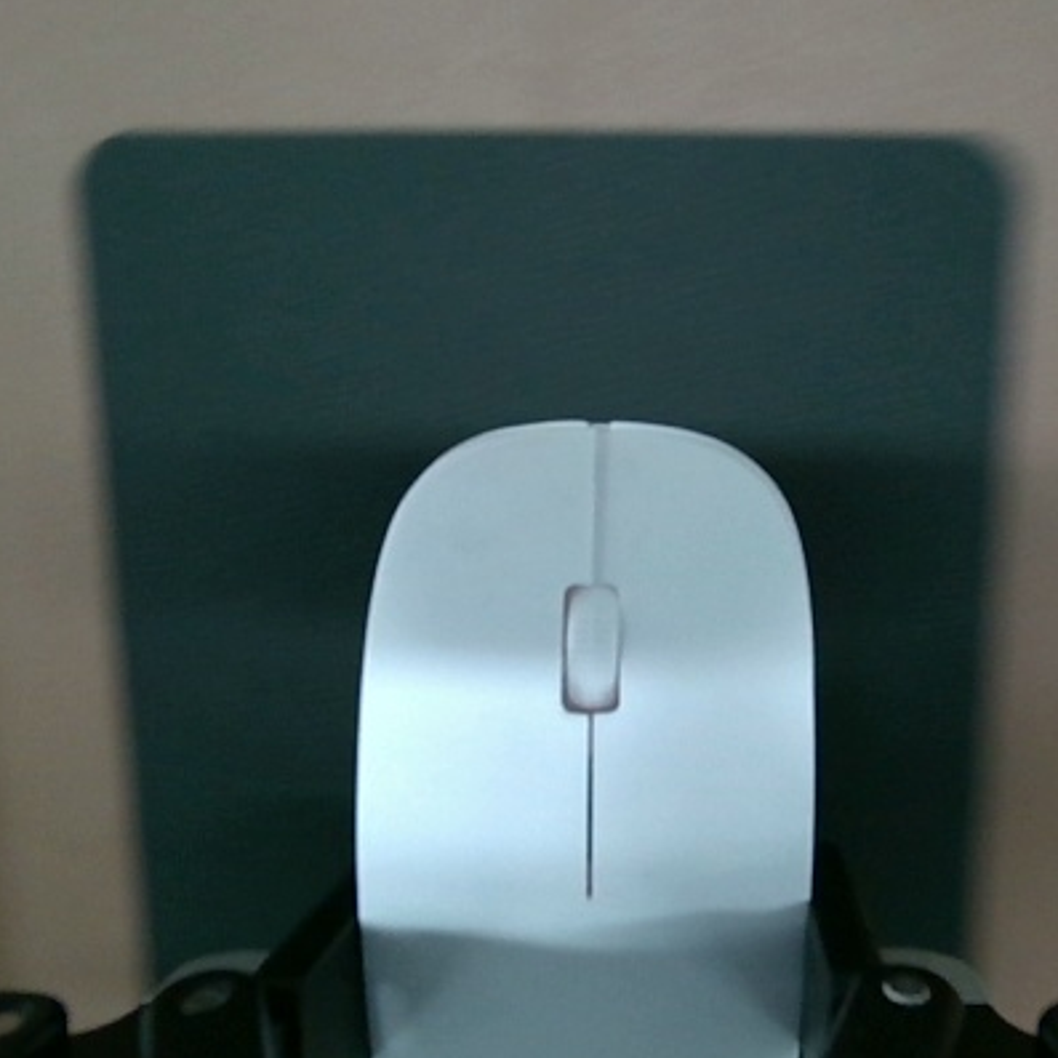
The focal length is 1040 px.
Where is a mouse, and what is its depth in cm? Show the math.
Position in the image: (584, 710)
Opposite edges: (358, 775), (814, 775)
Size in pixels = 814 - 358 = 456 px
Real size: about 5.5 cm
Depth = focal length * real size / size in pixels = 1040 * 5.5 / 456 = 12.5 cm
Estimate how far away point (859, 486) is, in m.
0.184
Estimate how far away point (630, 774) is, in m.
0.125
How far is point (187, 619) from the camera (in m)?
0.187
